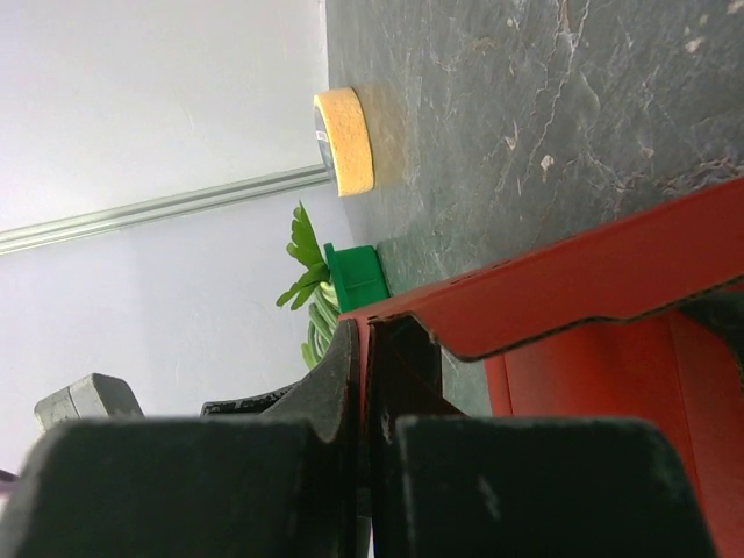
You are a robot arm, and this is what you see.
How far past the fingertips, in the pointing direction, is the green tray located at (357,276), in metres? 0.270m
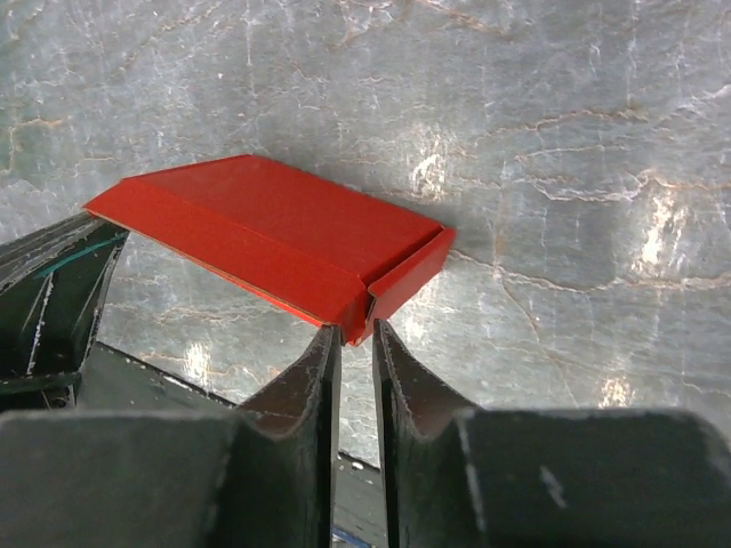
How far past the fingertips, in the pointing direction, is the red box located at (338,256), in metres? 0.030m
